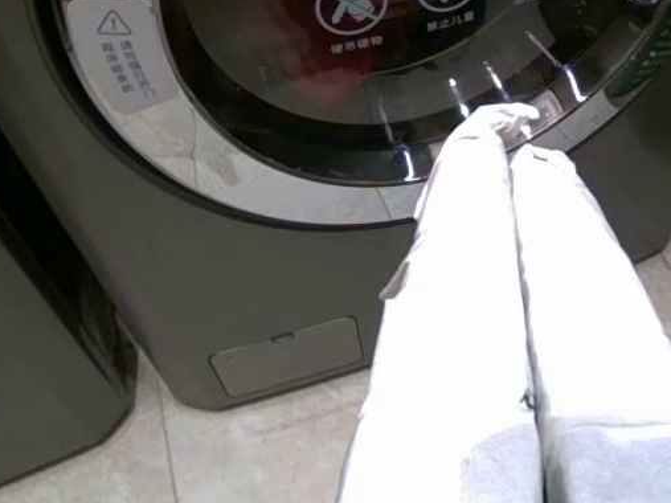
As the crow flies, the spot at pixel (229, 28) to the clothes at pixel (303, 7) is 5 cm.
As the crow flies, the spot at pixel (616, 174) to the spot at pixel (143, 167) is 50 cm.
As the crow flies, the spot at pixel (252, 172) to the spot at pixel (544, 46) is 27 cm.
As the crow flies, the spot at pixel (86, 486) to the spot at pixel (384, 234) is 50 cm.
